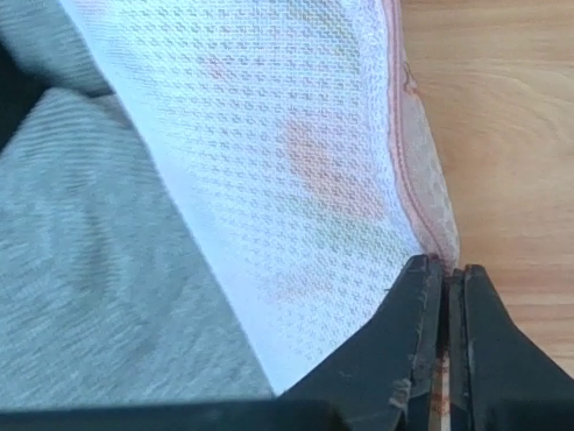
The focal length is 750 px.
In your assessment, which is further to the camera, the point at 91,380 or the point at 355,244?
the point at 91,380

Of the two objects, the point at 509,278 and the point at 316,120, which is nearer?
the point at 316,120

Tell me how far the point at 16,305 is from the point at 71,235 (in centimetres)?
3.1

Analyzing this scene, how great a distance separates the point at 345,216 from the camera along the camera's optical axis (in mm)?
156

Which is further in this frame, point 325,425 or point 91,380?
point 91,380

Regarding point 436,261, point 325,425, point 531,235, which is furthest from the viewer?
point 531,235

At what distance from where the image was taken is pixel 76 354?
26.5 cm

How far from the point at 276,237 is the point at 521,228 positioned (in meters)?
0.12

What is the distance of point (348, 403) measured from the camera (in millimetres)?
83

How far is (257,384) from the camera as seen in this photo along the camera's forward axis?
25.4 cm

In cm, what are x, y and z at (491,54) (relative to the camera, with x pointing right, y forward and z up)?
(7.2, 25.4, 5.7)

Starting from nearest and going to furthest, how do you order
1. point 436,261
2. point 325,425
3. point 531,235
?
point 325,425, point 436,261, point 531,235

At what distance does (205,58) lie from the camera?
0.16 meters

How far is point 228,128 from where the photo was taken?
6.53 inches

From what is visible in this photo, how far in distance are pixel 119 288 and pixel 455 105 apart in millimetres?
127

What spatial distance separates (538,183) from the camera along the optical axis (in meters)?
0.25

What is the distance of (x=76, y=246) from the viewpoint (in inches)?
10.16

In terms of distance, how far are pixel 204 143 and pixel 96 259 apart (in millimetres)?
100

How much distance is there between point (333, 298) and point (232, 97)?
4.8 cm

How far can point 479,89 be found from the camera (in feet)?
0.84

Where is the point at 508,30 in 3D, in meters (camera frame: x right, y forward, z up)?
(0.077, 0.252, 0.065)

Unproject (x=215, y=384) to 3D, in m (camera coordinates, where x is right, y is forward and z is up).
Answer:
(-0.021, 0.256, -0.055)

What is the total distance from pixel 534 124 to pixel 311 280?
4.95 inches
